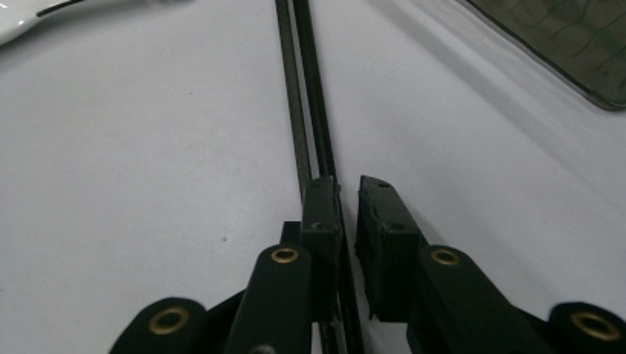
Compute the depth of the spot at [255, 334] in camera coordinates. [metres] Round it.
0.05 m

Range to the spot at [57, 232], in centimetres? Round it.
12 cm

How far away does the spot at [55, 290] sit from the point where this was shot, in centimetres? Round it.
11 cm

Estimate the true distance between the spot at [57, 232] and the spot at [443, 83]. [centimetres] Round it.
16 cm

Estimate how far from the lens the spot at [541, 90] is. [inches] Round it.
5 in

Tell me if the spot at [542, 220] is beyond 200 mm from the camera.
no

